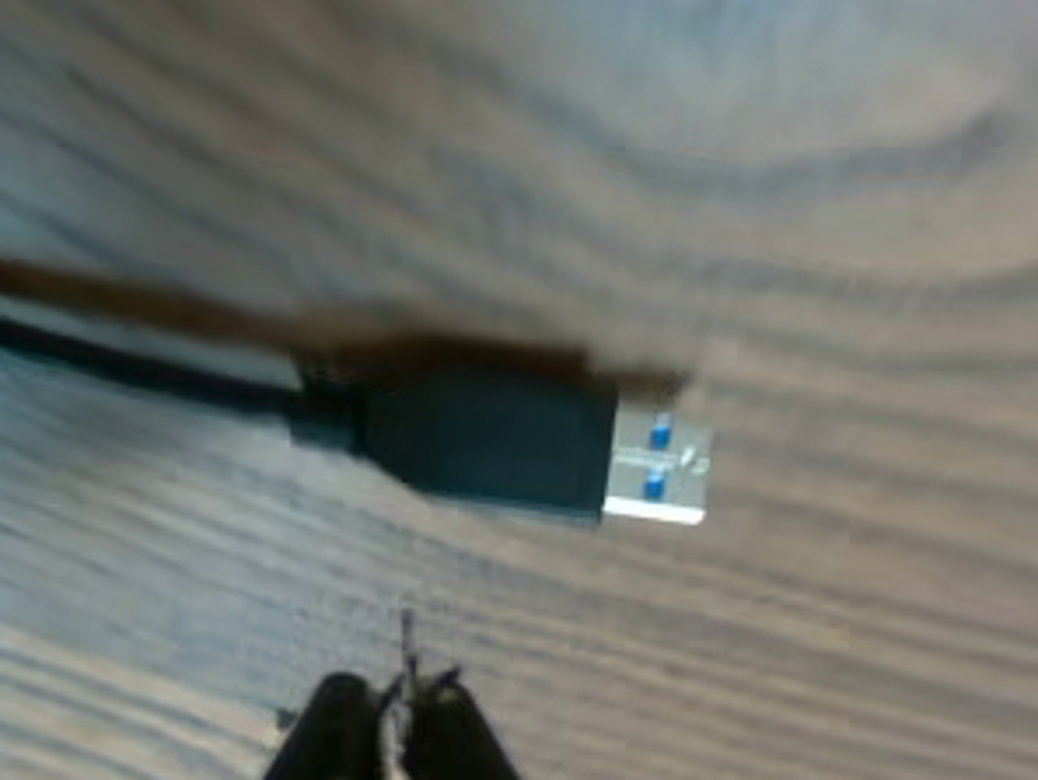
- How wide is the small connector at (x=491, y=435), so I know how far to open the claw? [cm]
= 1.7
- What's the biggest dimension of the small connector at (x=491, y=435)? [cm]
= 5.3
